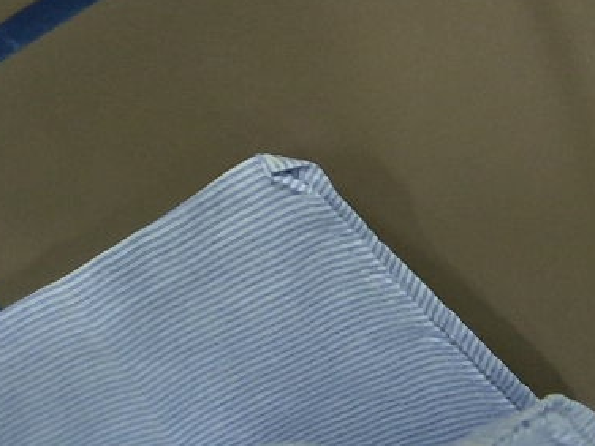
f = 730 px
I'd like the distance from the camera to the surface at x=481, y=92. Report lengths in mm.

216 millimeters

So how far away from us is the surface at x=413, y=38 in this picture (mm)?

213 millimeters

the depth at the surface at x=583, y=442 (mm)?

209 millimeters

How far does the camera sit from the surface at x=18, y=201 (mm)?

241 millimeters

